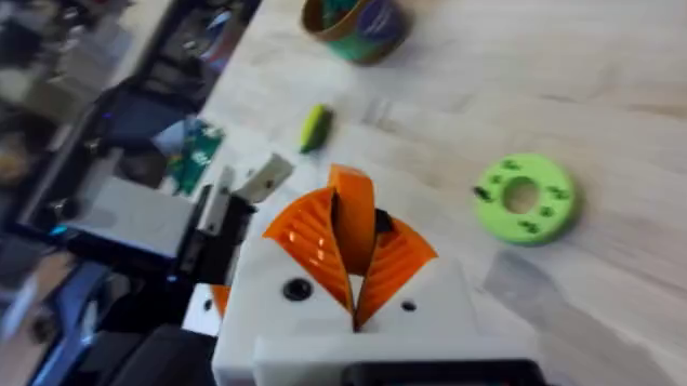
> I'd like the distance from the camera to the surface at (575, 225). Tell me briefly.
0.341 metres or so.
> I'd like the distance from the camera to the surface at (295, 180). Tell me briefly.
0.632 metres or so.
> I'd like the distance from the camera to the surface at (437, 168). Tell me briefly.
0.459 metres or so.
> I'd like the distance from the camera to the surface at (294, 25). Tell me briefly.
0.823 metres or so.
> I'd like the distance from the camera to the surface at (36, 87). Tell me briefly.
2.023 metres or so.
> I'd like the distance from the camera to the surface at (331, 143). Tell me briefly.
0.603 metres or so.
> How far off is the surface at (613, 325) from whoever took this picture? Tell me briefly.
Approximately 0.298 metres.
